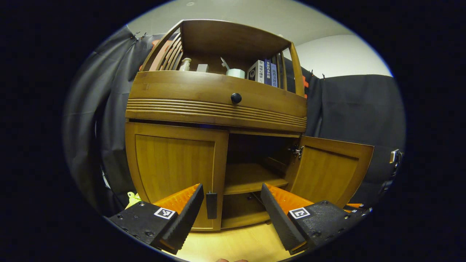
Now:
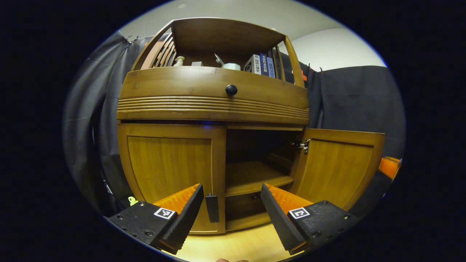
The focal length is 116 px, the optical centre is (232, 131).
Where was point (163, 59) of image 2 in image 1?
[171, 58]
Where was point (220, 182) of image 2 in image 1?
[220, 181]
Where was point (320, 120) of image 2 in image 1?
[318, 127]
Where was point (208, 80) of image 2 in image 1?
[215, 86]
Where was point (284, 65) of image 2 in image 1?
[287, 71]
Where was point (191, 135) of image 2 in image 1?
[196, 137]
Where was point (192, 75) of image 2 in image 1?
[200, 81]
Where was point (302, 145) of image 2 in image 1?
[297, 150]
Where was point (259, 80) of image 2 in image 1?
[262, 89]
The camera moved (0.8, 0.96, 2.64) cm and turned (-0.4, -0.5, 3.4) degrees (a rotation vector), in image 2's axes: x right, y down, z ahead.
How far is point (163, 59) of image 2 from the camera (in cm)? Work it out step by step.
Match in image 1: (171, 58)
Lens distortion: too large to triangulate
Depth ≈ 38.9 cm
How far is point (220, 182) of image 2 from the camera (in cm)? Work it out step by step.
Match in image 1: (220, 181)
Lens distortion: too large to triangulate
Depth ≈ 27.1 cm
